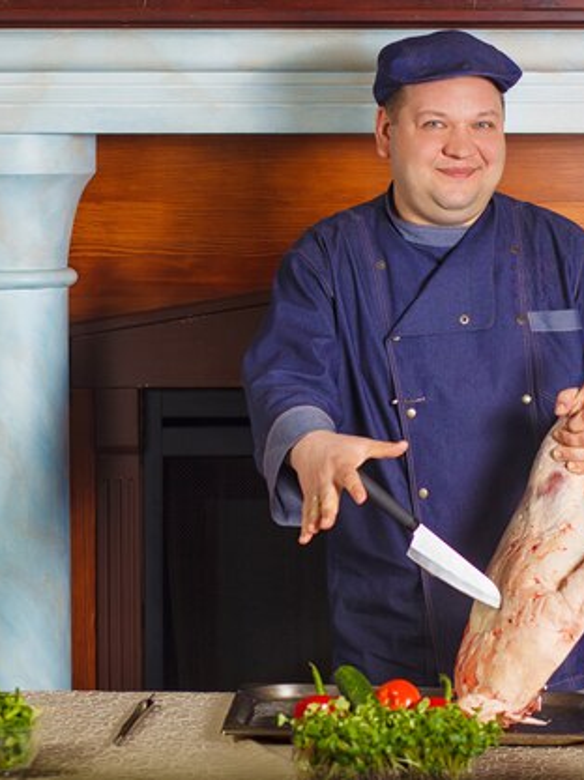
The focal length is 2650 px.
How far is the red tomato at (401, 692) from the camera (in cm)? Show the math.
Edge pixels: (375, 696), (422, 696)
True size ≈ 5.6 cm
Size in pixels = 422 - 375 = 47 px
Depth = focal length · true size / size in pixels = 2650 · 5.6 / 47 = 315.7 cm
